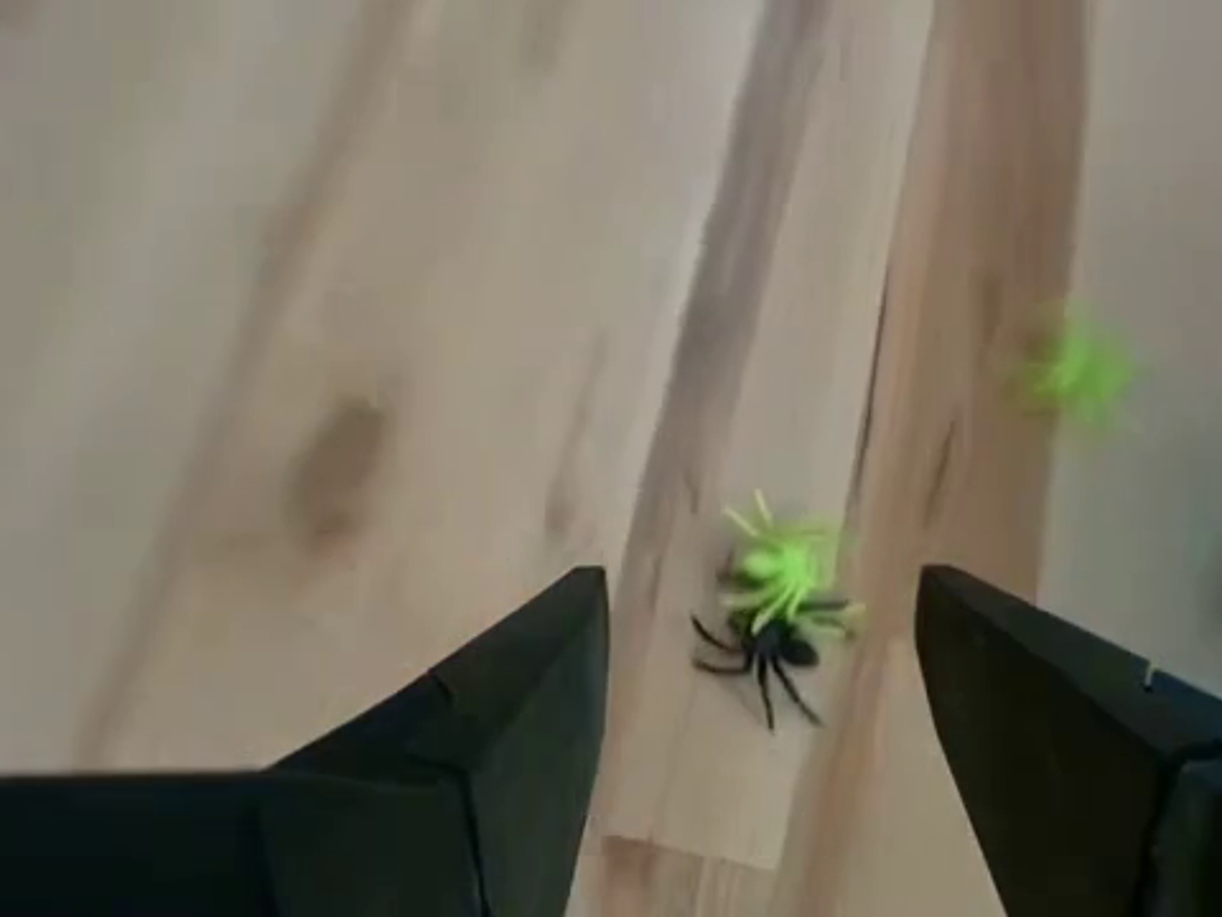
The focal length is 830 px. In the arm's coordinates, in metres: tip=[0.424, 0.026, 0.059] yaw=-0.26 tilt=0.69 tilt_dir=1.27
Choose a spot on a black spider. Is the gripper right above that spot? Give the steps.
Black spider: at (757, 648)
Where the gripper would land: (738, 649)
Error right in the picture ≈ 0.004 m
Error up in the picture ≈ 0.000 m
Picture right, in the arm's axes = (cos(yaw), sin(yaw)) = (cos(-0.26), sin(-0.26)) = (0.966, -0.257)
Picture up, in the arm's axes = (-sin(yaw), cos(yaw)) = (0.257, 0.966)
Move = error right * picture right + error up * picture up = 0.004 * (0.966, -0.257) + 0.000 * (0.257, 0.966) = (0.004, -0.001) m
New position = tip + move = (0.424, 0.026) + (0.004, -0.001) = (0.428, 0.025) m
Distance to move = sqrt(0.004^2 + (-0.001)^2) = 0.004 m
Lined up (within 0.02 m)? 0.004 < 0.02, so yes
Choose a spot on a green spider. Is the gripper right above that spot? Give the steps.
Green spider: at (777, 571)
Where the gripper would land: (738, 649)
Error right in the picture ≈ 0.008 m
Error up in the picture ≈ 0.016 m
Picture right, in the arm's axes = (cos(yaw), sin(yaw)) = (cos(-0.26), sin(-0.26)) = (0.966, -0.257)
Picture up, in the arm's axes = (-sin(yaw), cos(yaw)) = (0.257, 0.966)
Move = error right * picture right + error up * picture up = 0.008 * (0.966, -0.257) + 0.016 * (0.257, 0.966) = (0.012, 0.013) m
New position = tip + move = (0.424, 0.026) + (0.012, 0.013) = (0.436, 0.039) m
Distance to move = sqrt(0.012^2 + 0.013^2) = 0.018 m
Lined up (within 0.02 m)? 0.018 < 0.02, so yes
